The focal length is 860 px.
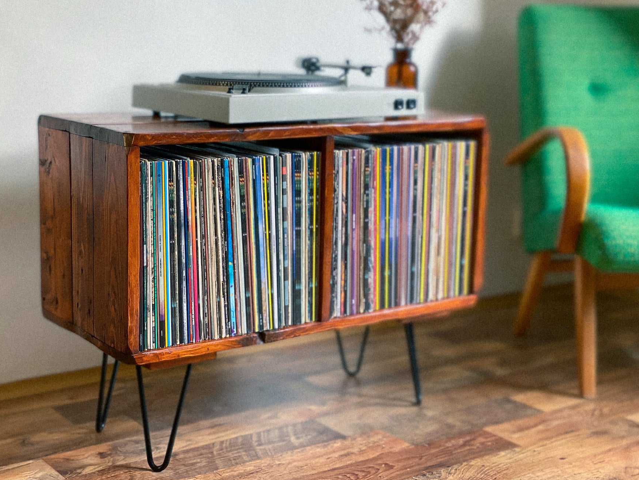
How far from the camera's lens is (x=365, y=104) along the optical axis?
160 cm

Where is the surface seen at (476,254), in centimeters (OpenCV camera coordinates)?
(33, 3, 182)

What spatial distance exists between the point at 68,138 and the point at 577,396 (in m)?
1.23

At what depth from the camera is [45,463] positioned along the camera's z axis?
154 centimetres

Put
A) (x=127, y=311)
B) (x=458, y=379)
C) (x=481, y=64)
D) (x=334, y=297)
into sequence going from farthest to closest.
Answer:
(x=481, y=64) → (x=458, y=379) → (x=334, y=297) → (x=127, y=311)

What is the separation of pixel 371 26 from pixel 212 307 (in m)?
1.05

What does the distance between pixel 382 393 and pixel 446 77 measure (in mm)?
955

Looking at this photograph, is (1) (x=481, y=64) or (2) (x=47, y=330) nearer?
(2) (x=47, y=330)

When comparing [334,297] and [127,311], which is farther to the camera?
[334,297]

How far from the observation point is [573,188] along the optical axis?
1817mm

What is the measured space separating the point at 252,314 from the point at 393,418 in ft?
1.44

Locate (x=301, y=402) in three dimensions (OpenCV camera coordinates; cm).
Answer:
(-4, 35, 186)

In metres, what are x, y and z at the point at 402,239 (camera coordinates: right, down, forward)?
(0.16, 0.00, 1.70)

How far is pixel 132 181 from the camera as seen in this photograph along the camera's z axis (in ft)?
4.40

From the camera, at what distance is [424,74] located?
2355 mm

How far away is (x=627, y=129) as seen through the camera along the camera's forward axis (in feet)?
7.42

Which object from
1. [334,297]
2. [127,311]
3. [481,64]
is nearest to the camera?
[127,311]

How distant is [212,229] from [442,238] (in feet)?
1.73

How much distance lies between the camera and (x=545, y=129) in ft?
6.60

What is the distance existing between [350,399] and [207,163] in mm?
703

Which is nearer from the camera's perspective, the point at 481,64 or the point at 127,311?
the point at 127,311

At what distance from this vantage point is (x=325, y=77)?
1.62 metres

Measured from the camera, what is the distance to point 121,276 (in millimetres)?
1383
